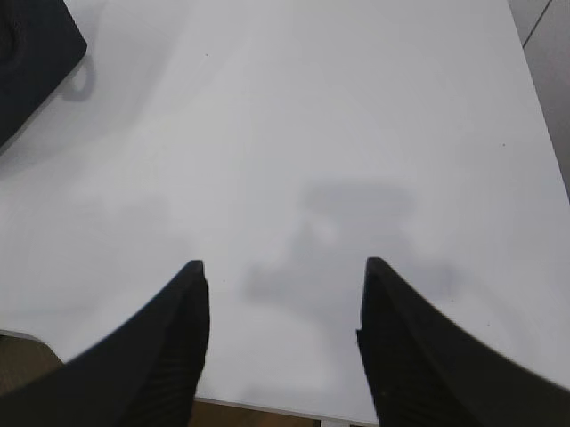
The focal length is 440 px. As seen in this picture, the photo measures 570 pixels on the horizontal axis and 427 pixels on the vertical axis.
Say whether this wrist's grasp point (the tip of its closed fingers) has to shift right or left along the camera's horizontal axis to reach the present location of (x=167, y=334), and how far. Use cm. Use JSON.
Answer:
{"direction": "left", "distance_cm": 2.1}

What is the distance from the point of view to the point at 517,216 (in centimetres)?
42.2

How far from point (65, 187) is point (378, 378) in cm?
37.7

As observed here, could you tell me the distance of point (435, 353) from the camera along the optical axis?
0.245 feet

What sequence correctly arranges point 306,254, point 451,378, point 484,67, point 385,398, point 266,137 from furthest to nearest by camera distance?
point 484,67 > point 266,137 > point 306,254 > point 385,398 > point 451,378

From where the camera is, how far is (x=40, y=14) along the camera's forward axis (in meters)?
0.413

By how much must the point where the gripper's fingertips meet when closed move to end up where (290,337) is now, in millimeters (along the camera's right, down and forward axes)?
(4, 84, 220)

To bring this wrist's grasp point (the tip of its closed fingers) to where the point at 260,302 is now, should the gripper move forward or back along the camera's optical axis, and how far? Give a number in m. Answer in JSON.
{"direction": "forward", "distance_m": 0.234}

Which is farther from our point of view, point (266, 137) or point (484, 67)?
point (484, 67)

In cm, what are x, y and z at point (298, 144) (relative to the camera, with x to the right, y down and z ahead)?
(1.2, -5.5, 45.2)

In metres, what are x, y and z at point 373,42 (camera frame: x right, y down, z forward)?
(0.110, -0.197, 0.559)

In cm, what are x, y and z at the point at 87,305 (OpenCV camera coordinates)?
(-15.6, 8.5, 34.4)

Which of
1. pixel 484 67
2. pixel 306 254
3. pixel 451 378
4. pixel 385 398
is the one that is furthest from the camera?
pixel 484 67

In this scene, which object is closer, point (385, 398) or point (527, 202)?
point (385, 398)

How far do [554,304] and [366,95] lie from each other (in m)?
0.279

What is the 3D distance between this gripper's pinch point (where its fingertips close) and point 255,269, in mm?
254

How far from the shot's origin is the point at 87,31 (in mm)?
524

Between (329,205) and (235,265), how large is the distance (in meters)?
0.106

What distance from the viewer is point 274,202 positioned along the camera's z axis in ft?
1.346

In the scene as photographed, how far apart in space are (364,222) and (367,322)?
299 mm

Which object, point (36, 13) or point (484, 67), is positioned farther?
point (484, 67)

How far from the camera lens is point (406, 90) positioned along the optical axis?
1.683 ft

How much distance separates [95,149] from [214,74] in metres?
0.157

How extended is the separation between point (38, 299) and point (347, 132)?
323mm

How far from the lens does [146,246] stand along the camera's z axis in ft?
1.231

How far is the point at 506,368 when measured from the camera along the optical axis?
0.070 m

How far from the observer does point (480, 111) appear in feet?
1.644
